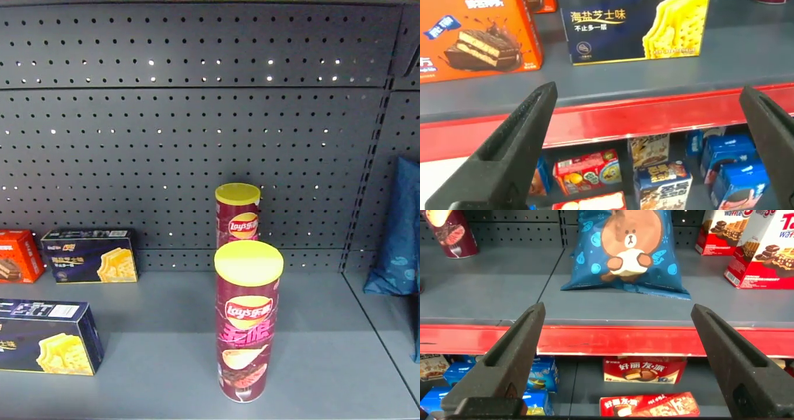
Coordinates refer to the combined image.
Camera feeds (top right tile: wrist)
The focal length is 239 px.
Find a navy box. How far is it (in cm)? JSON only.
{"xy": [633, 12], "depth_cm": 25.6}
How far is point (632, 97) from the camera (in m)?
0.257
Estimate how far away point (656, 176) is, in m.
0.444
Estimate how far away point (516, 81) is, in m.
0.272
